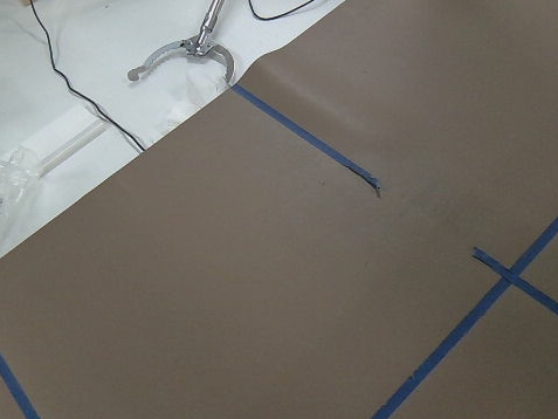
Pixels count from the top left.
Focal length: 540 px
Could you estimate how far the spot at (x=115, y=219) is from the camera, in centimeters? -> 61 centimeters.
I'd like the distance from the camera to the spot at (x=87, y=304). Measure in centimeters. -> 55 centimeters.
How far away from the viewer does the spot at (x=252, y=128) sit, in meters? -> 0.66 meters.
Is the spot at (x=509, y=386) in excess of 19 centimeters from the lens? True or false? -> True.
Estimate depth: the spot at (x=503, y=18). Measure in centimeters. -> 70 centimeters.
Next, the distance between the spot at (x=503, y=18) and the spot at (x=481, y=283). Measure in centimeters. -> 38 centimeters.
